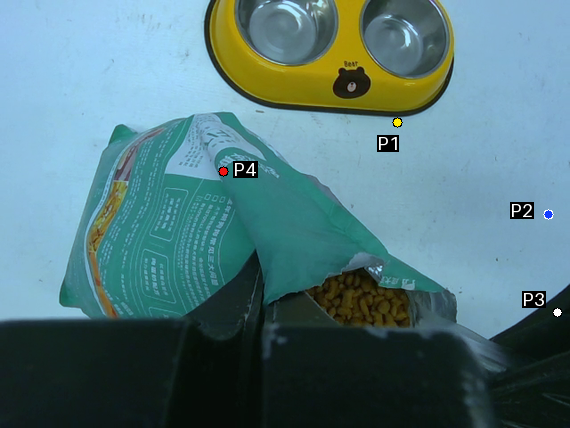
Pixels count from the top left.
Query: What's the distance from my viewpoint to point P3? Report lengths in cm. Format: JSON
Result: {"answer_cm": 17.7}
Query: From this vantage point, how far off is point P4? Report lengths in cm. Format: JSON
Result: {"answer_cm": 14.5}
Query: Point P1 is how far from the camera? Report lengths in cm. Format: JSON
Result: {"answer_cm": 52.5}
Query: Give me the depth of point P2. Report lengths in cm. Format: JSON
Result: {"answer_cm": 56.0}
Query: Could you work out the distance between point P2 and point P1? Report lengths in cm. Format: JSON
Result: {"answer_cm": 29.4}
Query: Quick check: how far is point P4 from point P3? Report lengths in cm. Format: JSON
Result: {"answer_cm": 18.0}
